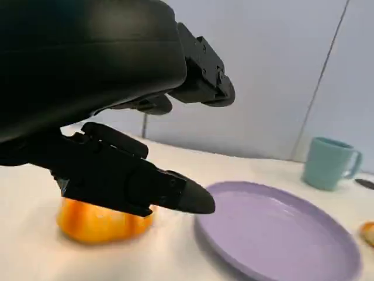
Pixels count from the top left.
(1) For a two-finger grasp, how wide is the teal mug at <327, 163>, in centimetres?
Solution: around 11.2 centimetres
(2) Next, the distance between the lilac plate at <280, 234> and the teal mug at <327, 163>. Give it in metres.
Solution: around 0.230 metres
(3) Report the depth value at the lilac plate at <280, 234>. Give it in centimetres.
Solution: around 29.8 centimetres
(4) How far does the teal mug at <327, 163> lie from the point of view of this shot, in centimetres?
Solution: around 45.1 centimetres
